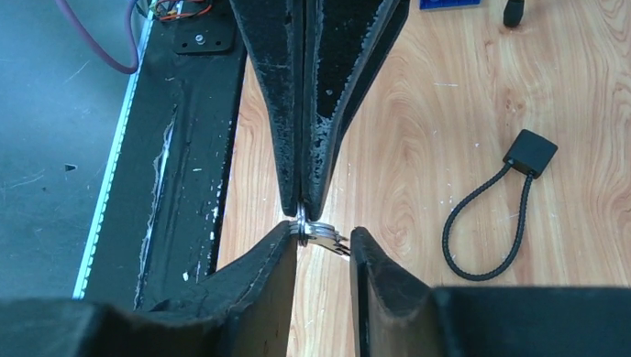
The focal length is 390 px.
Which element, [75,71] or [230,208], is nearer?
[230,208]

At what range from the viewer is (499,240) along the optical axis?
0.324 metres

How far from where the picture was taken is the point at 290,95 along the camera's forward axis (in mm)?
94

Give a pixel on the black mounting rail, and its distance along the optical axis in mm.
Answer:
(182, 150), 412 mm

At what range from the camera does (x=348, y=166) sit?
0.374 meters

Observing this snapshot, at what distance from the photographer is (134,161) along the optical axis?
416 millimetres

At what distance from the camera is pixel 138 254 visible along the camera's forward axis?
37.8 centimetres

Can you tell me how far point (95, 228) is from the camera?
396mm

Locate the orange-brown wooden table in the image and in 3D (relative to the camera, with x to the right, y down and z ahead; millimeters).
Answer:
(594, 105), at (260, -68, 350)

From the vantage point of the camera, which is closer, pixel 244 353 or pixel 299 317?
pixel 244 353

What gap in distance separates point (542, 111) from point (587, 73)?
0.201ft

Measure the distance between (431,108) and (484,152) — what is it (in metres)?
0.067

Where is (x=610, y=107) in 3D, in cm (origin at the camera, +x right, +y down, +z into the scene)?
(27.3, -6.6, 34.6)

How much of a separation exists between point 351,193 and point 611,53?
288 mm

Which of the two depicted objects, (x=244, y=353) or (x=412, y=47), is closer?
(x=244, y=353)

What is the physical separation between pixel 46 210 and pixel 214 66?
228mm

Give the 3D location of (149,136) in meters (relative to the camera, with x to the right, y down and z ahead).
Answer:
(-0.174, -0.044, 0.423)

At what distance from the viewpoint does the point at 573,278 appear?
0.303 m

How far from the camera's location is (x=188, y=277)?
1.194 ft
